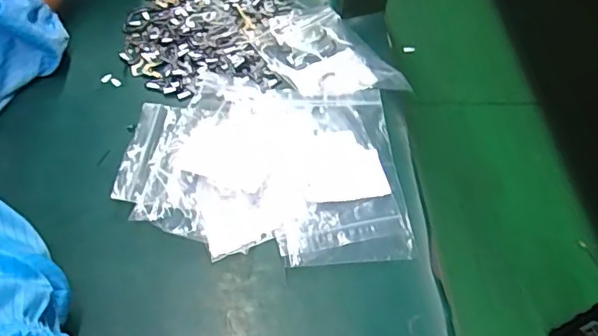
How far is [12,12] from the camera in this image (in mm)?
419

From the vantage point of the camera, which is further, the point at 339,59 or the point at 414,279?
the point at 339,59

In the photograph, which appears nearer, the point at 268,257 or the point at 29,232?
the point at 29,232

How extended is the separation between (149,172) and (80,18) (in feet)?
0.672

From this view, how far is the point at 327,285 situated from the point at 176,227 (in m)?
0.115

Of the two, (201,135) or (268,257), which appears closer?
(268,257)

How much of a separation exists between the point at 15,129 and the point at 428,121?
0.355 meters

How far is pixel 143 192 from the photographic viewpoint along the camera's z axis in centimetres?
39.9

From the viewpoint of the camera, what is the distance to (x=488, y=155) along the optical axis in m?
0.474

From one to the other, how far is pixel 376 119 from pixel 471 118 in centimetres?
11.0

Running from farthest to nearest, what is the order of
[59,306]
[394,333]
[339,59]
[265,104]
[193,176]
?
[339,59] → [265,104] → [193,176] → [394,333] → [59,306]

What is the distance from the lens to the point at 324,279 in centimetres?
37.2

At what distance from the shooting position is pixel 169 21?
514 mm

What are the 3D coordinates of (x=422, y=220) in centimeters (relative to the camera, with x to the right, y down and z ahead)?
(9.4, 4.0, 40.7)

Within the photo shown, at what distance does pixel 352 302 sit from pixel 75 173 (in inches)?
9.15

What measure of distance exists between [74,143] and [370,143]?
9.54 inches

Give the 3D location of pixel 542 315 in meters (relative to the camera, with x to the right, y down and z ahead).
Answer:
(0.173, 0.105, 0.379)

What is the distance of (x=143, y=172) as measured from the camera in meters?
0.408

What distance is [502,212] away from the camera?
0.440m

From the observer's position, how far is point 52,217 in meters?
0.390

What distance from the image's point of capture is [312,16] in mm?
525

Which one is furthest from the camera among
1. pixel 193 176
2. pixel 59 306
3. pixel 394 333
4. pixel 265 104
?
pixel 265 104

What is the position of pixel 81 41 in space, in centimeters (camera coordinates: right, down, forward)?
(-20.3, -11.9, 49.9)
